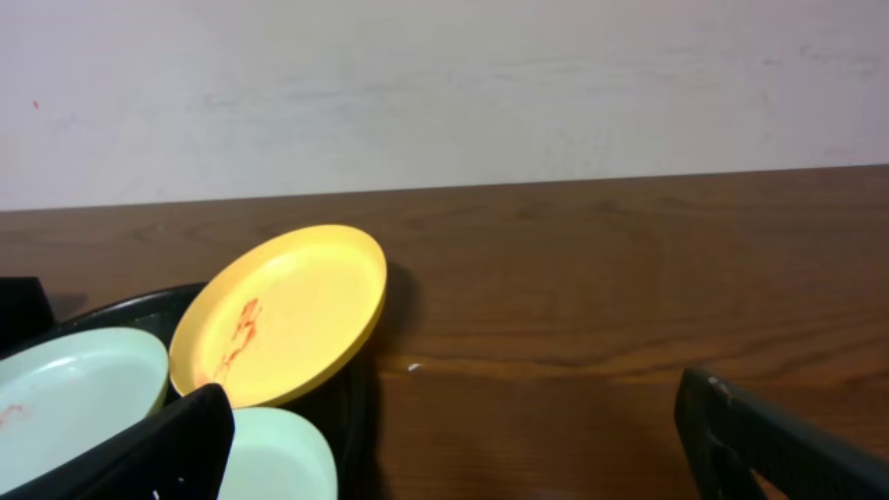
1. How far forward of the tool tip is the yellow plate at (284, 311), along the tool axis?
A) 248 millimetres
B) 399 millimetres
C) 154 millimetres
A
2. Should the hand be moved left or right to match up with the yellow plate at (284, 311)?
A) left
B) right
A
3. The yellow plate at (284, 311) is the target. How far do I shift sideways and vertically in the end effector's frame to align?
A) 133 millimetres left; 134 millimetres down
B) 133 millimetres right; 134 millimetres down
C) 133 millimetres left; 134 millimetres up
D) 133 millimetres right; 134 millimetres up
A
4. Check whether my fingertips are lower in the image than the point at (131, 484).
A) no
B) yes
A
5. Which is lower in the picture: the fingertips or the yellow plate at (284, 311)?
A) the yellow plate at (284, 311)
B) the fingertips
B
